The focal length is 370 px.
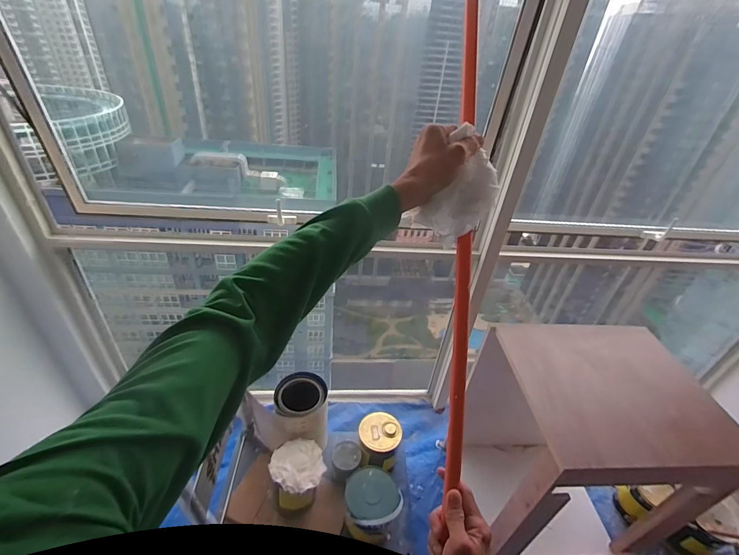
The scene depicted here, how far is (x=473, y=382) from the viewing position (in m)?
1.85

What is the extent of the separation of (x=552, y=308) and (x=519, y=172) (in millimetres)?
1040

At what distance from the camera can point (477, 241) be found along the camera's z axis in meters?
1.34

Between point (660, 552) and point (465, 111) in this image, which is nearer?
point (465, 111)

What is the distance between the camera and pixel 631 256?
5.006 feet

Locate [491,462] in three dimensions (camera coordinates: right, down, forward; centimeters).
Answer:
(58.7, 88.9, 176.2)

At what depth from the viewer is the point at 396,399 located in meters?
1.90

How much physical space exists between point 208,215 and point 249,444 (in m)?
1.09

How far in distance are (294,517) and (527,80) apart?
1.63 m

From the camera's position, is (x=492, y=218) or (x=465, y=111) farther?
(x=492, y=218)

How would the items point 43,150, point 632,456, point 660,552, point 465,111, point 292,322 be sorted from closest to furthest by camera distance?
point 292,322 < point 465,111 < point 632,456 < point 43,150 < point 660,552

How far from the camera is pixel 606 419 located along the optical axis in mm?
1014

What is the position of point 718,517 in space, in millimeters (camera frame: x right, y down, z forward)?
(1450, 996, 1519)

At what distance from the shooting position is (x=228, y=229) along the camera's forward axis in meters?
1.98

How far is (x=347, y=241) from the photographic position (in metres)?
0.41

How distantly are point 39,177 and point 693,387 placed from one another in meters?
2.16

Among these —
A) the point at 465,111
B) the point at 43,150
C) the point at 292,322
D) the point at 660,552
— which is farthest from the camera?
the point at 660,552

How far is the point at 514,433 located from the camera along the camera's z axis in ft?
5.43

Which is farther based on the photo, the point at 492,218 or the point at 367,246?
the point at 492,218

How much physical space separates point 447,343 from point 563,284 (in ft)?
2.34

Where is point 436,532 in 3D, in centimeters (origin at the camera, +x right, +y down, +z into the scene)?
(8.6, 32.6, 46.7)

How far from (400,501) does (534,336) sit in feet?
2.33

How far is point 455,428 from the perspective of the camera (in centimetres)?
48.5
